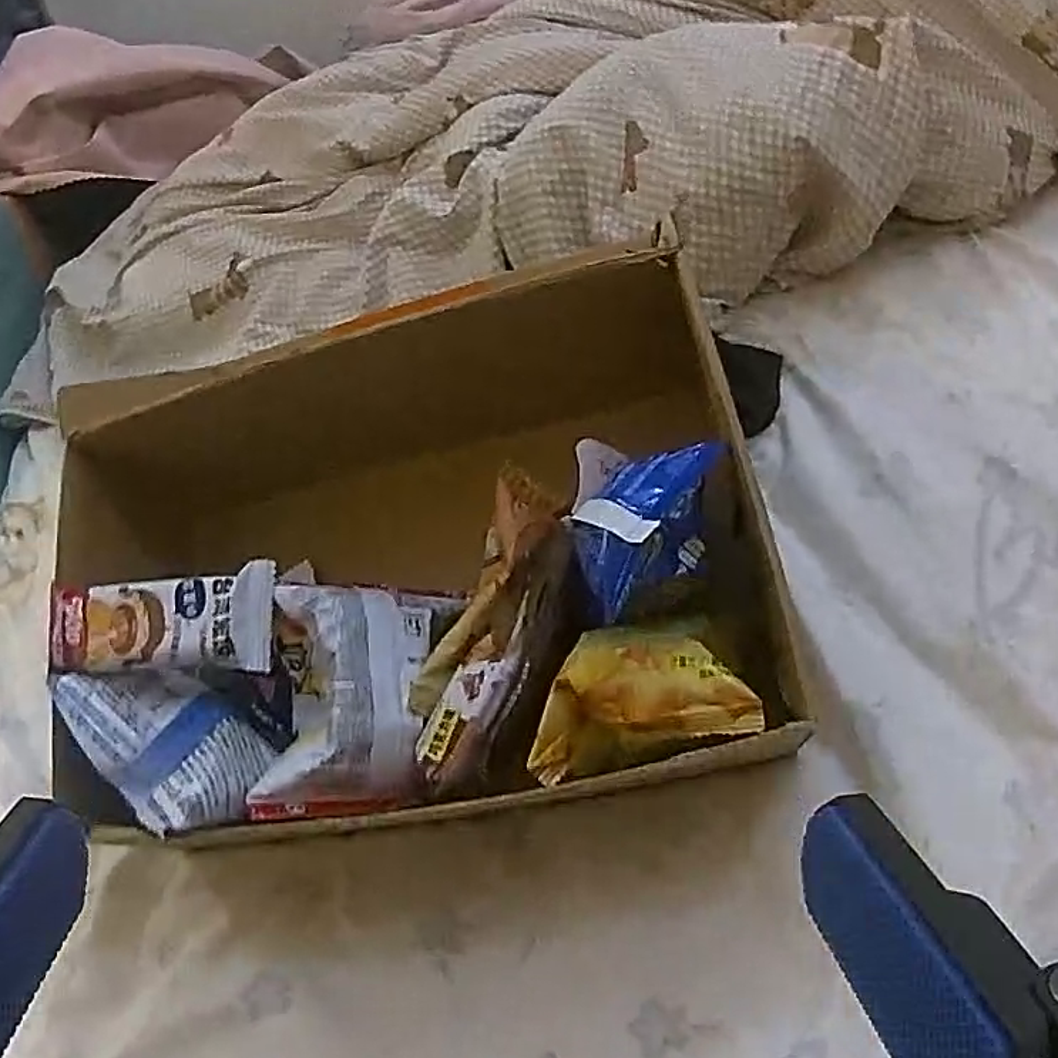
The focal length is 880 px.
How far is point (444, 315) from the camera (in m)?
0.33
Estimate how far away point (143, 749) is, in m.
0.32
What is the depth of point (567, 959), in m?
0.30
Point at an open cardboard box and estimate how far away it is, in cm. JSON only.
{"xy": [378, 405], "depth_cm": 38.7}
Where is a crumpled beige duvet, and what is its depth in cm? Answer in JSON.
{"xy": [694, 91], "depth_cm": 47.4}
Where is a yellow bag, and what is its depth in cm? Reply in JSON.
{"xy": [644, 698], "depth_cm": 27.8}
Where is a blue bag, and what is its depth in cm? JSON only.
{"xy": [644, 536], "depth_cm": 27.4}
